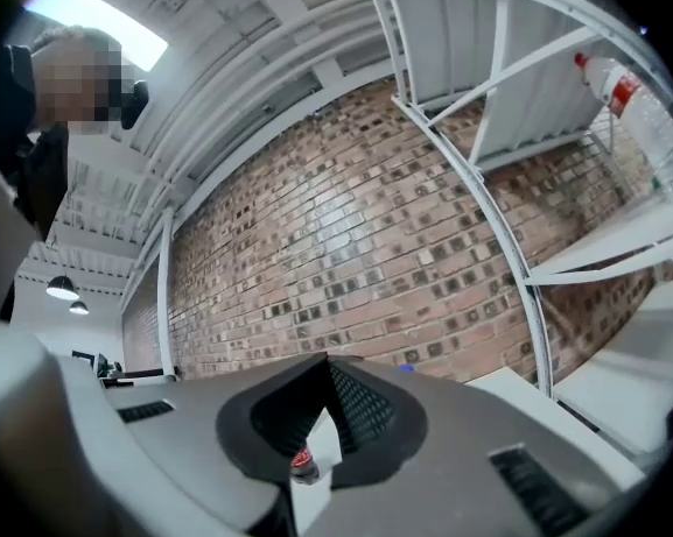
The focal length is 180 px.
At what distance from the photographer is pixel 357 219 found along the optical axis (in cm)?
70.7

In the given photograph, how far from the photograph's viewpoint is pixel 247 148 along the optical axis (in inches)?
45.58

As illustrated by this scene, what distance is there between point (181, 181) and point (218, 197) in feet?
3.061

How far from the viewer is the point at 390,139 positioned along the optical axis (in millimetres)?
704

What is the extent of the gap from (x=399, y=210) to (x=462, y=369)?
0.613 m

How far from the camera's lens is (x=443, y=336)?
0.523 m

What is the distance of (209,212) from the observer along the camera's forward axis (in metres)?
1.235

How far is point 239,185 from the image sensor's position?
110.6cm

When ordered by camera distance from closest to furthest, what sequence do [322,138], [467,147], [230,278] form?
[467,147] < [322,138] < [230,278]

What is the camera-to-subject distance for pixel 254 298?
86.0 centimetres

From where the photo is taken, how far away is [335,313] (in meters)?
0.680

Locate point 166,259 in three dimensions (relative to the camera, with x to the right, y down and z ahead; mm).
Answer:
(-1605, -79, 1253)

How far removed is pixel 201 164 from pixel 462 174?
237.9 cm

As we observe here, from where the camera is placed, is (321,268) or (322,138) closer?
(321,268)

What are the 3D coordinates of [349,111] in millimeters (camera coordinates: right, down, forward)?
(88, -927, 829)

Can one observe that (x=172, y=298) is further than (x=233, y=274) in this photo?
Yes

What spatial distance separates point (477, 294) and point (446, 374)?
0.941 ft

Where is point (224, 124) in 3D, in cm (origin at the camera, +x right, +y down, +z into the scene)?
(-84.7, -111.3, 96.4)

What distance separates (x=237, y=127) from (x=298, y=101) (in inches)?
25.90

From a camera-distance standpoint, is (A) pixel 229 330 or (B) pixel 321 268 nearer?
(B) pixel 321 268

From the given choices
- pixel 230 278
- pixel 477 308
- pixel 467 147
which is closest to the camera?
pixel 477 308

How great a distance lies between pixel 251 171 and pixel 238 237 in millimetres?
502

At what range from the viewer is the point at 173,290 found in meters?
1.349
